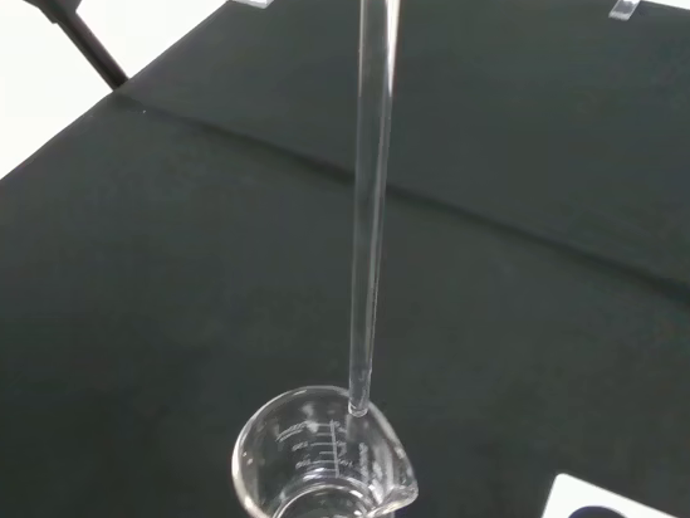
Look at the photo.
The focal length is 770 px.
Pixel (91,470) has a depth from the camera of 16.8 in.
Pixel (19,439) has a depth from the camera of 17.4 in.
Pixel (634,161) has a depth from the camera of 22.9 in.
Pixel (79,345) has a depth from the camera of 19.1 in.
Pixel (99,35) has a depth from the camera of 31.6 in.
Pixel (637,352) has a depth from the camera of 18.3 in.
